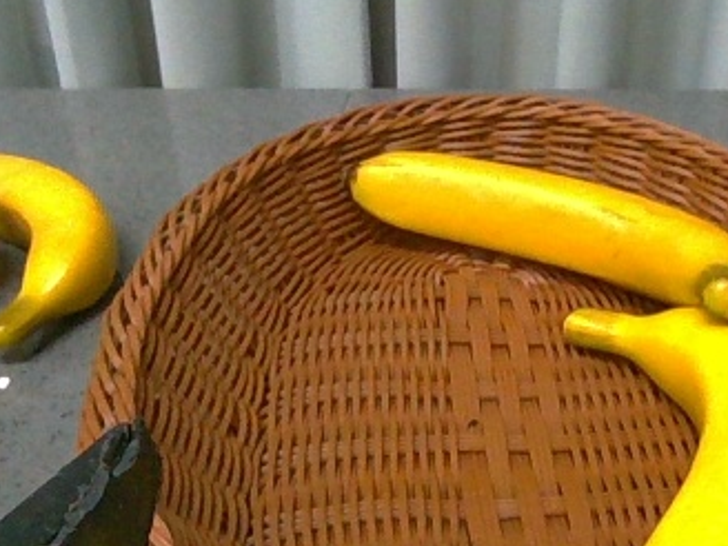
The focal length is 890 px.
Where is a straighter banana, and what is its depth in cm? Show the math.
Position in the image: (549, 223)
Endpoints: (542, 262), (568, 175)
Apparent size = sqrt((568 - 542)^2 + (262 - 175)^2) = 91 px
True size: about 4.0 cm
Distance = focal length * true size / apparent size = 890 * 4.0 / 91 = 39.1 cm
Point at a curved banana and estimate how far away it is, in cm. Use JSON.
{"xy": [718, 540], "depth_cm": 23.0}
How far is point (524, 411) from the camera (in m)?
0.326
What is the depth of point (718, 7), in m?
0.639
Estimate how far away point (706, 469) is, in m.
0.257
